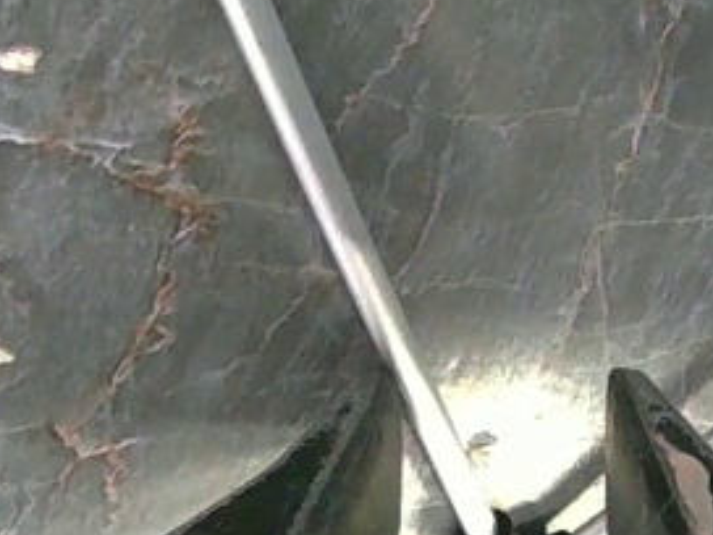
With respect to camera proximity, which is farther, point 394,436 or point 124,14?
point 394,436

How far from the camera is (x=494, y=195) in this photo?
0.489 ft

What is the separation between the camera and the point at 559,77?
147mm

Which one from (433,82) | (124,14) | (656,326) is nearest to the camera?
(124,14)

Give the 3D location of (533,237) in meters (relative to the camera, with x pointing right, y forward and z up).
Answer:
(0.025, 0.156, 0.004)

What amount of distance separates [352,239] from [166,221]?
24 mm

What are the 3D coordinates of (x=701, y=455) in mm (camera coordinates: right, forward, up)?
(34, 109, -18)

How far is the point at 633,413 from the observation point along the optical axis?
123 mm

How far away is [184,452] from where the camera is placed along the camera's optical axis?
0.461 feet

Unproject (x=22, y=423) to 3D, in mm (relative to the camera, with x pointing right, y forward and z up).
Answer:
(-35, 128, -17)

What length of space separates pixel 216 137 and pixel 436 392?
1.98 inches

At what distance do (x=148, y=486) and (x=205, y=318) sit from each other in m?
0.022

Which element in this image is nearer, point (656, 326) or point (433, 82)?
point (433, 82)

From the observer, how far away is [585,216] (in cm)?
16.0

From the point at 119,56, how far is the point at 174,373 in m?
0.038

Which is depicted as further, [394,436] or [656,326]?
[656,326]

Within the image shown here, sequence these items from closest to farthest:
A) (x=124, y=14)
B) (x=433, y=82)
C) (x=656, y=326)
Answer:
(x=124, y=14), (x=433, y=82), (x=656, y=326)

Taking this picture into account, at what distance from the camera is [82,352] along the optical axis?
0.128 m

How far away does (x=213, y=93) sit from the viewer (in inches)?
4.85

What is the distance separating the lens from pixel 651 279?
0.567 ft

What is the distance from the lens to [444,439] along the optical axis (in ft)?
0.517

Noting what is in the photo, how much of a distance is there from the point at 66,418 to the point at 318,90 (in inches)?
1.80

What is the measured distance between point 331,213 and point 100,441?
0.037m
